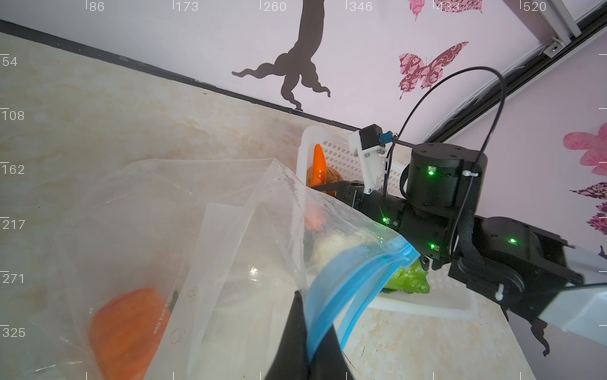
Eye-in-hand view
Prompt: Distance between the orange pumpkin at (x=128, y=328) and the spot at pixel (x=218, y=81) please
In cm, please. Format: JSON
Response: {"value_cm": 44.0}

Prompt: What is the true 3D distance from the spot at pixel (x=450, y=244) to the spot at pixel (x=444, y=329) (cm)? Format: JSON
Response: {"value_cm": 33.5}

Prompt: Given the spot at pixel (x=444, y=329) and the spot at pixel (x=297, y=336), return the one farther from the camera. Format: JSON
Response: {"value": "spot at pixel (x=444, y=329)"}

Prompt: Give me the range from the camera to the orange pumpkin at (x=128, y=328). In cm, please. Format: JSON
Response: {"value_cm": 20.0}

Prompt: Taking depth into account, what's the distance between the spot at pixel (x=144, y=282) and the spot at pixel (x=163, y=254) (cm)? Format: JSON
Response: {"value_cm": 3.4}

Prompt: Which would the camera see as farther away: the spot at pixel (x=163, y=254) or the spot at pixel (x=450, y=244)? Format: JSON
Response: {"value": "spot at pixel (x=163, y=254)"}

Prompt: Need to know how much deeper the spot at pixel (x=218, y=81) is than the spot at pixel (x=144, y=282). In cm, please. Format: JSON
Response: {"value_cm": 22.3}

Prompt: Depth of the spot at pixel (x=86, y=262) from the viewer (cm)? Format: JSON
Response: {"value_cm": 24.0}

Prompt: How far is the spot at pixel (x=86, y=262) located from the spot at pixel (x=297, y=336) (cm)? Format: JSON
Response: {"value_cm": 30.5}

